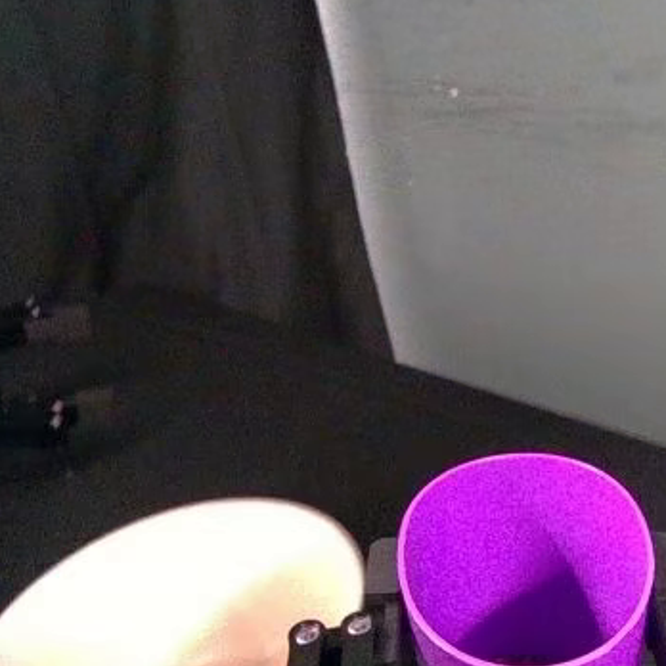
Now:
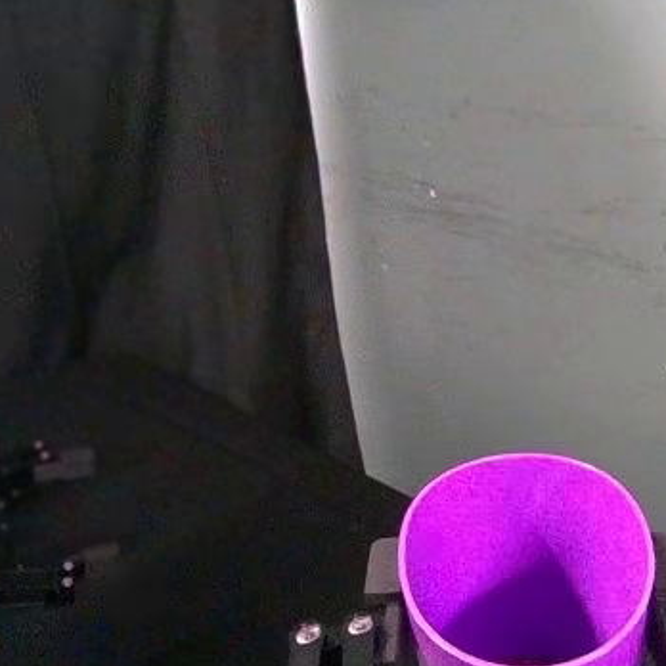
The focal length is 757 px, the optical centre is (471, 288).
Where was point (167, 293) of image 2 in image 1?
[190, 224]
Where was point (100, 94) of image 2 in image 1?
[103, 12]
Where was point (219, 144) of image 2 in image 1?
[230, 62]
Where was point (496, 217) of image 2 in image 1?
[522, 105]
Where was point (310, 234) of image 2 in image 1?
[331, 147]
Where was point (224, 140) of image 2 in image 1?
[235, 58]
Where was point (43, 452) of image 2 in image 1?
[33, 309]
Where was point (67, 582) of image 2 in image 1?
[56, 423]
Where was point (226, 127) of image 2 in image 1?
[236, 43]
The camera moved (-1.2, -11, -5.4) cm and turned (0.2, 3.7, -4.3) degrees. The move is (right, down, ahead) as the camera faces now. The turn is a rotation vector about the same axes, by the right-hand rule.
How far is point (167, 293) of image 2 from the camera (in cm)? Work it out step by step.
In image 1: (190, 224)
Lens distortion: small
Corrected for the turn = (190, 224) rotated by (-0.2, -3.7, 4.3) degrees = (139, 202)
Disparity in y = 202 - 293 = -91 px
Pixels from centre = 202 - 288 = -86 px
Depth = (focal length · move down - pixels from centre · move ahead) / disparity = (757 · (-11) - (-86) · (-5.4)) / (-91) = (-8327 - 464.4) / (-91) = -8791.4 / (-91) = 96.6 cm
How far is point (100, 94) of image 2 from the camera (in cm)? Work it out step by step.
In image 1: (103, 12)
Lens distortion: small
Corrected for the turn = (103, 12) rotated by (-0.2, -3.7, 4.3) degrees = (64, -24)
Disparity in y = -24 - 94 = -118 px
Pixels from centre = -24 - 288 = -312 px
Depth = (focal length · move down - pixels from centre · move ahead) / disparity = (757 · (-11) - (-312) · (-5.4)) / (-118) = (-8327 - 1684.8) / (-118) = -10011.8 / (-118) = 84.8 cm
